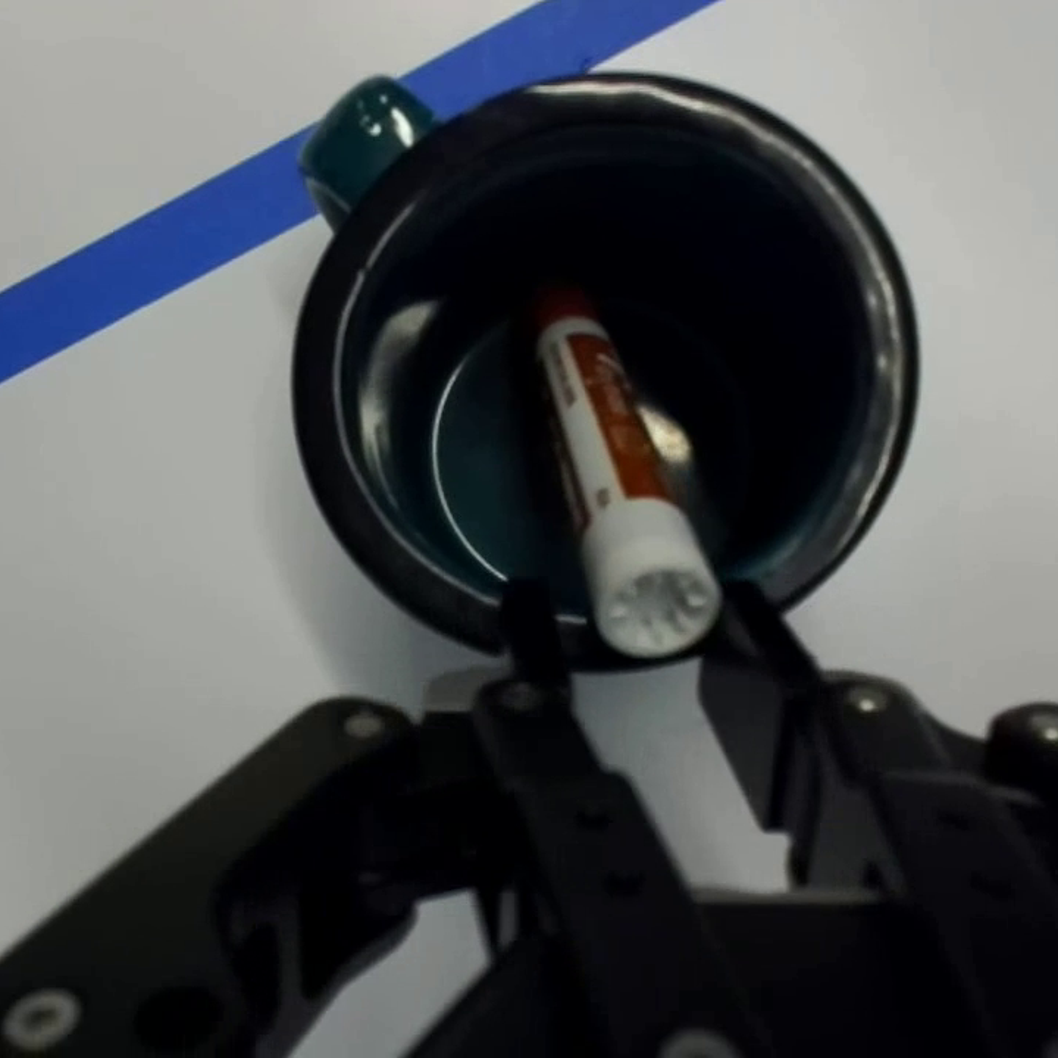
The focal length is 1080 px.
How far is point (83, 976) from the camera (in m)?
0.08
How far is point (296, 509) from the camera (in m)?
0.28
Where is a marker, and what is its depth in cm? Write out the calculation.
Pixel: (612, 425)
Opposite edges: (561, 487), (668, 459)
Size in pixels = sqrt((668 - 561)**2 + (487 - 459)**2) = 111 px
Actual size ~ 1.8 cm
Depth = focal length * actual size / size in pixels = 1080 * 1.8 / 111 = 17.5 cm
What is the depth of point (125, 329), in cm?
28.8
